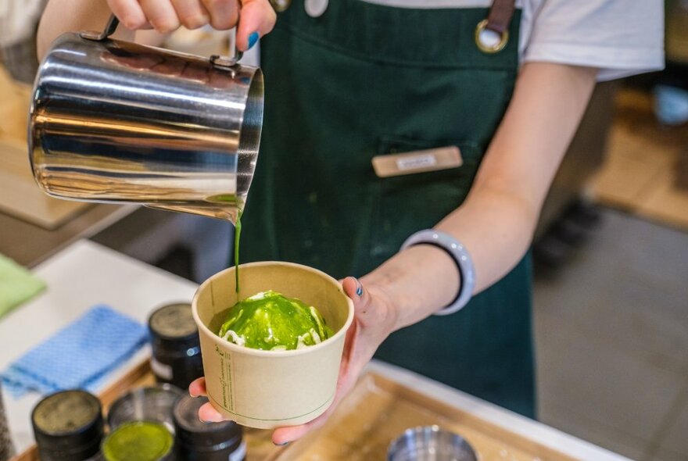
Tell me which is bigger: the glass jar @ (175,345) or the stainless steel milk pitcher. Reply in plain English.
The stainless steel milk pitcher, by longest dimension.
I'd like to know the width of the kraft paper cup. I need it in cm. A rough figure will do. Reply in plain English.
That'd be about 10 centimeters.
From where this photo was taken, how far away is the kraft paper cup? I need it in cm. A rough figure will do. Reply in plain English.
Looks like 65 centimeters.
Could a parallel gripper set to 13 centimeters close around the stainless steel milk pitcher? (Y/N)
Y.
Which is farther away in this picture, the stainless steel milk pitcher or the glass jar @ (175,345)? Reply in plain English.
That would be the glass jar.
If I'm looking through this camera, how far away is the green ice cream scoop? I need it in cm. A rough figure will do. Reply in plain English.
68 centimeters from the camera.
